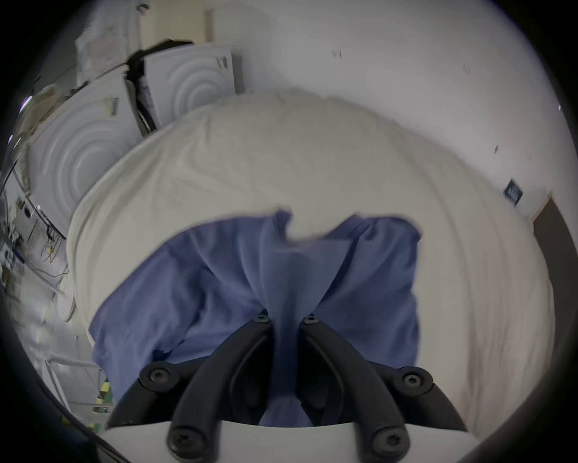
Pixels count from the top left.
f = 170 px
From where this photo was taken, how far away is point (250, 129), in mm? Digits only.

356

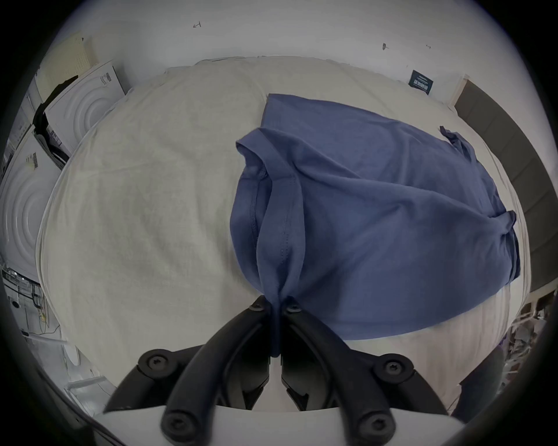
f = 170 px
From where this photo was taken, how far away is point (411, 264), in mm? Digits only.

126

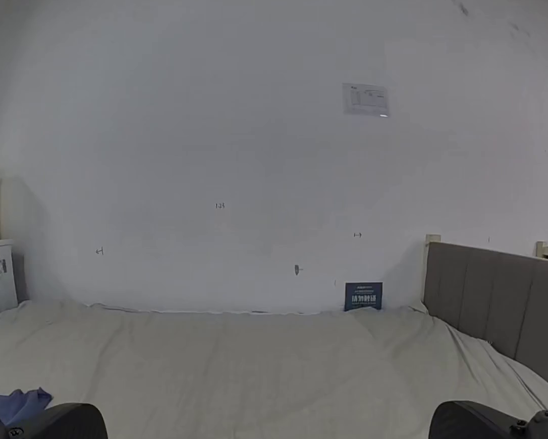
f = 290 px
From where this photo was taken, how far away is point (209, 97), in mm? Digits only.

1256

